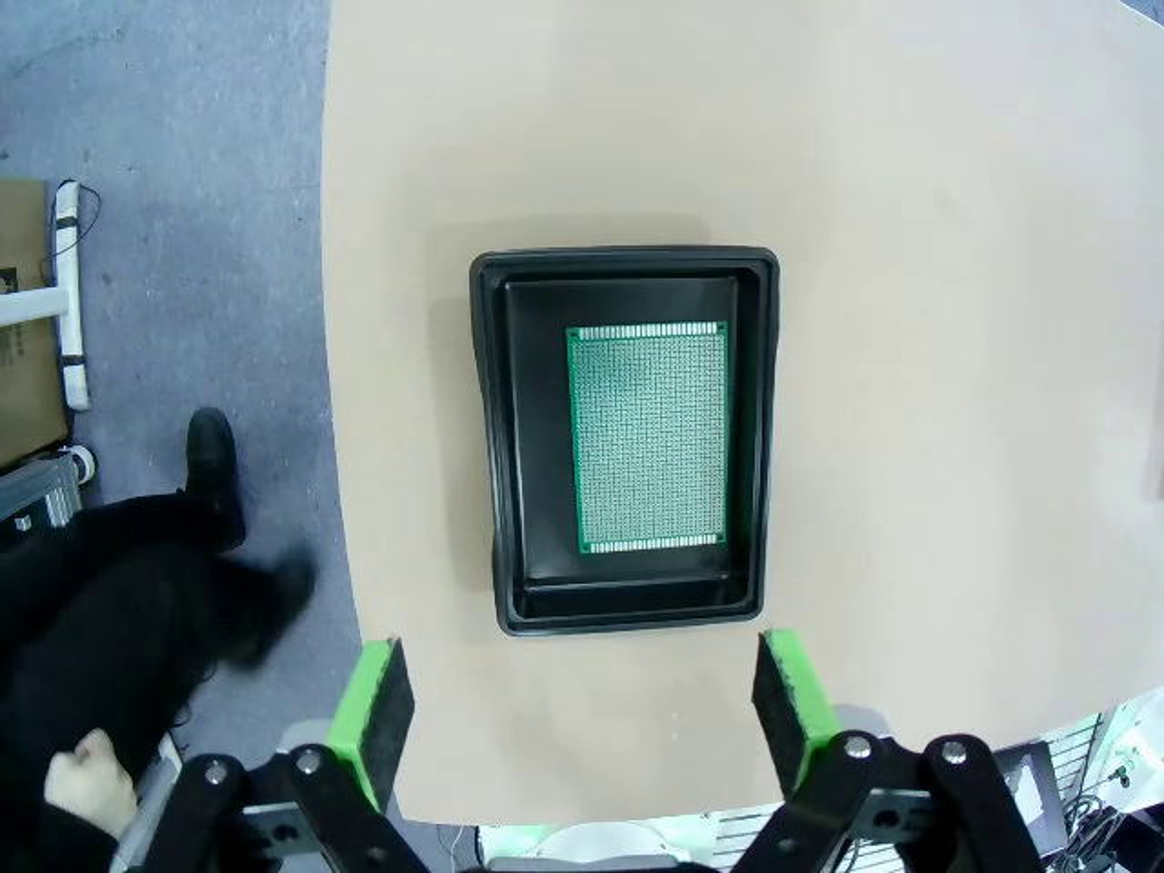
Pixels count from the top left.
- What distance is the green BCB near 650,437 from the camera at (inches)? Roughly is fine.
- 13 inches
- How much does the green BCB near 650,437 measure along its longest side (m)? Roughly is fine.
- 0.12 meters
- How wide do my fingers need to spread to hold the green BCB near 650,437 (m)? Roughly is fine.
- 0.08 meters
